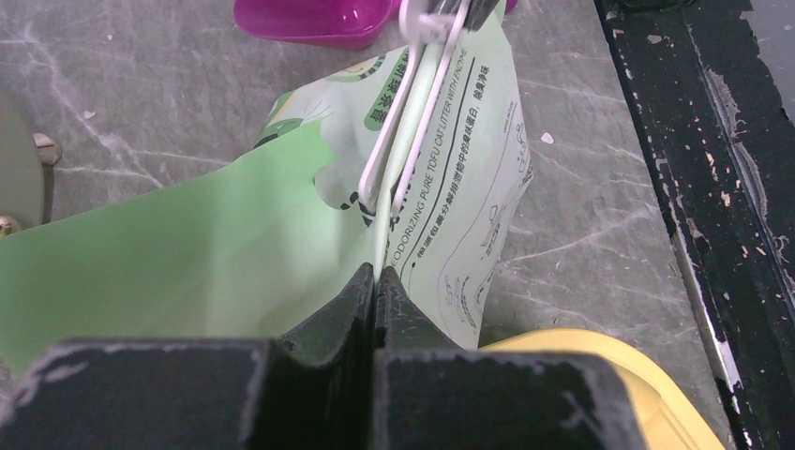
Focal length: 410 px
Prompt: what is distance of the scoop near (340, 23) to the camera
A. 331 millimetres B. 200 millimetres
Response: A

Prompt: Figure out whether the scoop near (340, 23) lies left or right of the hand.
A. left B. right
Response: A

